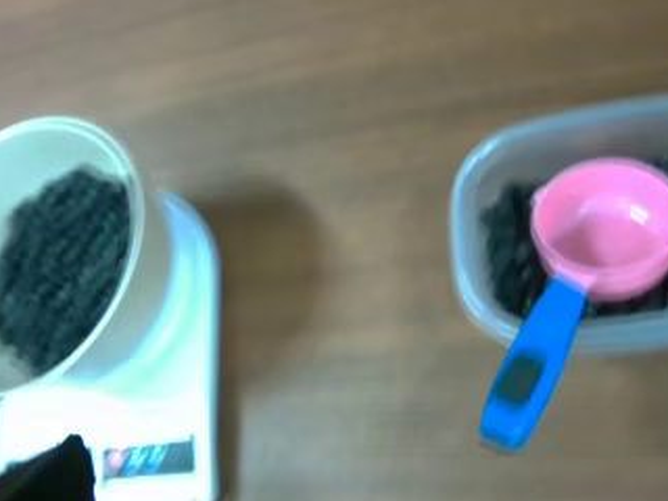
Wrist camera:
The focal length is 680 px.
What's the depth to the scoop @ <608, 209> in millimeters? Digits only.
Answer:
367
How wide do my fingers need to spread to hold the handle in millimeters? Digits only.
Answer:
25
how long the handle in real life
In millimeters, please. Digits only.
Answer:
83
